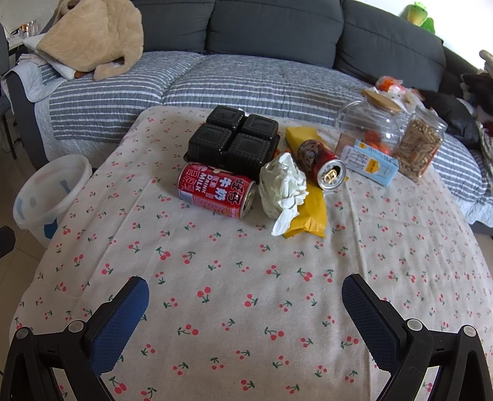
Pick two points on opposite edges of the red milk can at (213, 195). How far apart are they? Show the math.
Physical size ≈ 4.7 cm
Endpoints: (209, 209), (221, 171)
Apparent size = √((221 - 209)² + (209 - 171)²) = 40 px
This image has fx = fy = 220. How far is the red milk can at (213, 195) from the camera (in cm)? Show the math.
Depth = focal length · physical size / apparent size = 220 · 4.7 / 40 = 25.9 cm
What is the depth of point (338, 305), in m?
0.201
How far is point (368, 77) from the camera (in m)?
0.751
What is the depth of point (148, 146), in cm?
34.4
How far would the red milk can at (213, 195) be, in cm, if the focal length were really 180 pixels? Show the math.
Depth = focal length · physical size / apparent size = 180 · 4.7 / 40 = 21.1 cm
